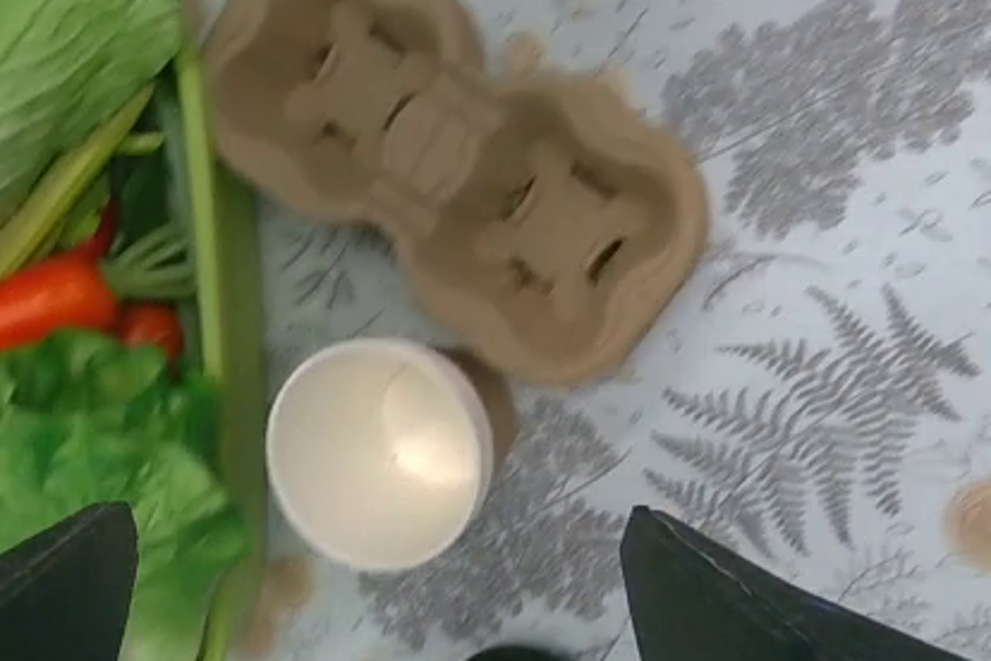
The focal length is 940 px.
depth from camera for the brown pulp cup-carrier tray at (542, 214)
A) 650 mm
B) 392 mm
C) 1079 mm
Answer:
B) 392 mm
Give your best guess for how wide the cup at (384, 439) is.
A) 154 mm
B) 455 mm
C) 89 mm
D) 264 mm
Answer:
C) 89 mm
